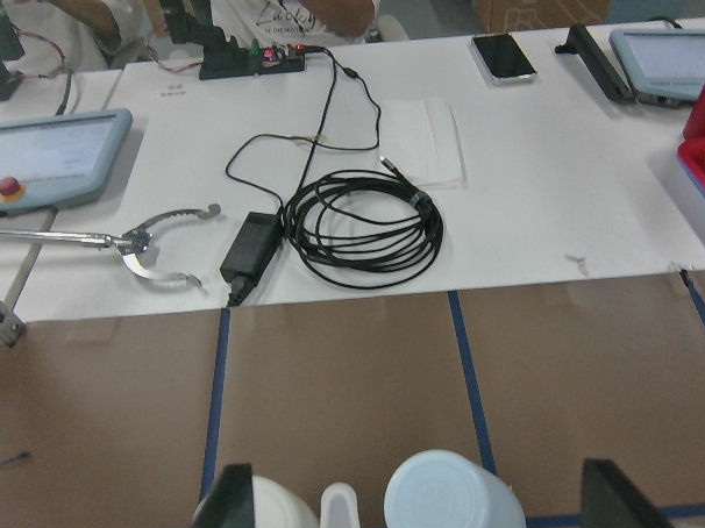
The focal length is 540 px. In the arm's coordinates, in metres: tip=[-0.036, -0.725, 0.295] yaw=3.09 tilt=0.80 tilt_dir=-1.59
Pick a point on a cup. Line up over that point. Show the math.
Cup: at (448, 508)
Spot straight below the gripper: below the picture
Offset right in the picture ≈ 0.019 m
Offset up in the picture ≈ 0.031 m
Picture right, in the arm's axes = (cos(yaw), sin(yaw)) = (cos(3.09), sin(3.09)) = (-0.999, 0.052)
Picture up, in the arm's axes = (-sin(yaw), cos(yaw)) = (-0.052, -0.999)
Move = offset right × picture right + offset up × picture up = 0.019 × (-0.999, 0.052) + 0.031 × (-0.052, -0.999) = (-0.021, -0.030) m
New position = tip + move = (-0.036, -0.725) + (-0.021, -0.030) = (-0.057, -0.755) m
Distance to move = √((-0.021)² + (-0.030)²) = 0.037 m
Already lined up (within 0.02 m)? 0.037 ≥ 0.02, so no
